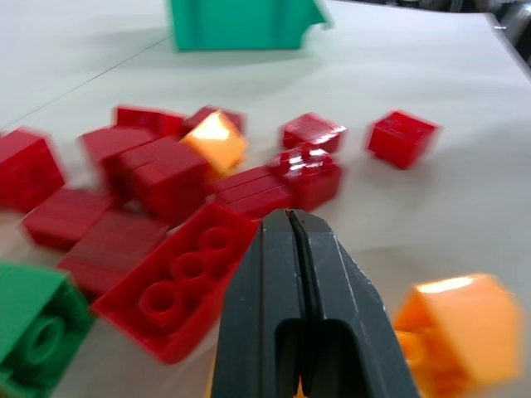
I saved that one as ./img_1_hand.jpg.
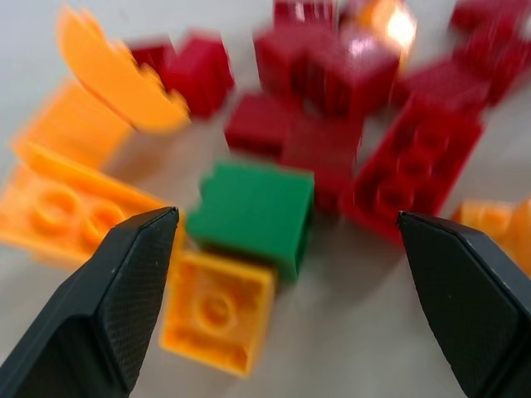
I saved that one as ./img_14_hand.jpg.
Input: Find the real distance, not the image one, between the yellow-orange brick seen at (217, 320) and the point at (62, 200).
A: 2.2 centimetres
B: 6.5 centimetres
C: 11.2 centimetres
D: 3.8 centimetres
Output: B
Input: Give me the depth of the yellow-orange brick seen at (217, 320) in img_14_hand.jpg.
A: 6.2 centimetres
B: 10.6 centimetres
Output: B
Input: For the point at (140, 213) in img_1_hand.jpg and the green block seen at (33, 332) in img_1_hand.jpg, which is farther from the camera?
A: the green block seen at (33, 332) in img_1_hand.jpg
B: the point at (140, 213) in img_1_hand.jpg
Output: B
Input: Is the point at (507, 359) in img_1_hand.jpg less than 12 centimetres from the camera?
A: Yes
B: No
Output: A
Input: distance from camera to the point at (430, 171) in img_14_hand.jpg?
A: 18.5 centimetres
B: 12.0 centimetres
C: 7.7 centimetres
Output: B
